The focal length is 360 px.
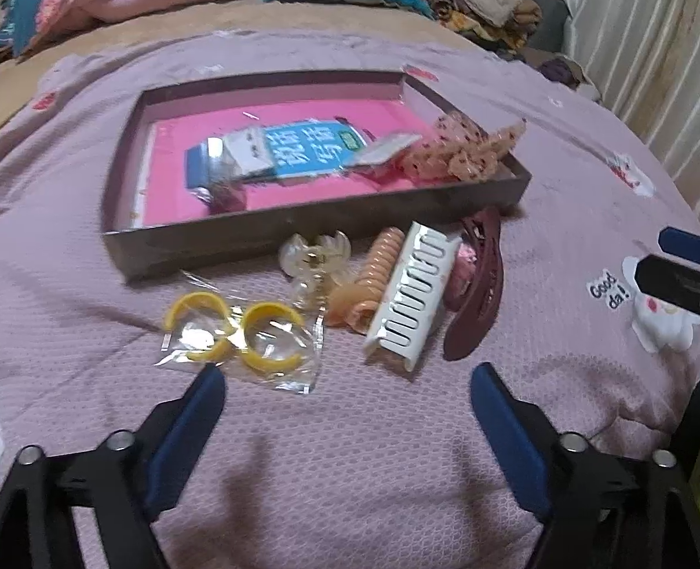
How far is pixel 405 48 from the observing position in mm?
565

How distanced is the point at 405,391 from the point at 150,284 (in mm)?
153

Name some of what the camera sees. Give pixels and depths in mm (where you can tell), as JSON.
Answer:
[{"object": "clear bag", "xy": [245, 340]}, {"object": "curtain", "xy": [694, 24]}, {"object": "white clip", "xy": [413, 296], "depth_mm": 172}, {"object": "maroon clip", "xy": [480, 291], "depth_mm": 187}, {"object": "shallow brown tray", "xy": [207, 247], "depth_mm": 186}, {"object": "orange spiral hair tie", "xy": [367, 279]}]

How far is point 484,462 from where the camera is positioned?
0.150 metres

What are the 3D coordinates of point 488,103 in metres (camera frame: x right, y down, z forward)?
(0.199, -0.257, 0.434)

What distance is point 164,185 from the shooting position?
24.0 centimetres

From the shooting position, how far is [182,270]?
192 millimetres

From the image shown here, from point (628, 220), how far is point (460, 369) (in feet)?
1.032

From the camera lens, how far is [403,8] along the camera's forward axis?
988 millimetres

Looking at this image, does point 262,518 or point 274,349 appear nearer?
point 262,518

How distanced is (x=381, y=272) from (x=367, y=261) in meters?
0.011

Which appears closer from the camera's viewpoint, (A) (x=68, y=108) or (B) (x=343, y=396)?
(B) (x=343, y=396)

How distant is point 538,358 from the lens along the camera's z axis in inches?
7.48

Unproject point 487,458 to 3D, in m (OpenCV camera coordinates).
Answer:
(0.068, 0.086, 0.152)

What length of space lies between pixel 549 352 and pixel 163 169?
12.27 inches

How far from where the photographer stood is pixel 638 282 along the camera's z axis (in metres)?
0.124

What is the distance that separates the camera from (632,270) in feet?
0.842

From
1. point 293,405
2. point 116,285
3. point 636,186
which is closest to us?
point 293,405
